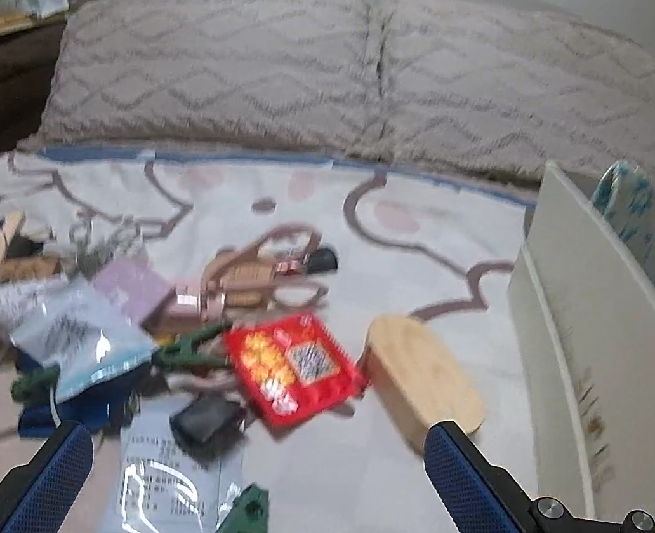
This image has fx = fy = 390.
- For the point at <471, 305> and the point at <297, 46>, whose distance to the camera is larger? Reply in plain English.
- The point at <297, 46> is further.
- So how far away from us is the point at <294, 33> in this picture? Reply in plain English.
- Approximately 60.2 centimeters.
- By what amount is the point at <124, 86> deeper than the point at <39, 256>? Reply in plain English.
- Depth difference is 30.1 centimeters.
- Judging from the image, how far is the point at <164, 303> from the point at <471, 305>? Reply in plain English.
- The distance is about 22.2 centimeters.
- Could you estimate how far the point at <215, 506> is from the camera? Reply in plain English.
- Approximately 14.3 centimeters.
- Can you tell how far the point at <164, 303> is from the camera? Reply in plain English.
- It's 22.4 centimeters away.
